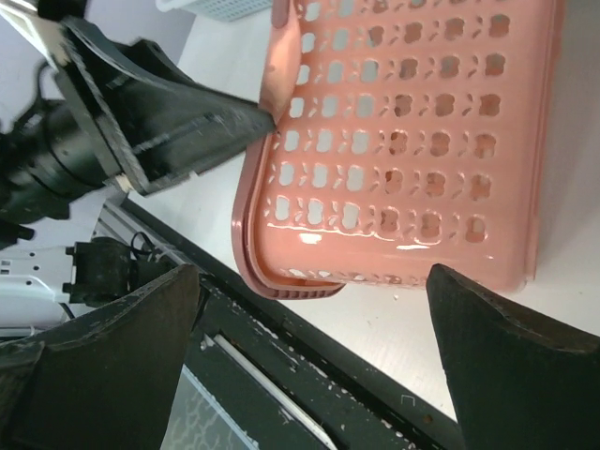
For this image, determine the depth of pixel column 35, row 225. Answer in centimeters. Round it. 77
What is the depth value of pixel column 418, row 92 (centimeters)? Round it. 22
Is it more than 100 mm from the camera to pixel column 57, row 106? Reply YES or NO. YES
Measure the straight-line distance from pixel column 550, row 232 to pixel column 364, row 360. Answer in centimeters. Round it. 21
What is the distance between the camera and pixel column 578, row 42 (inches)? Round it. 13
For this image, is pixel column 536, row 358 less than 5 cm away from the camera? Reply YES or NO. NO
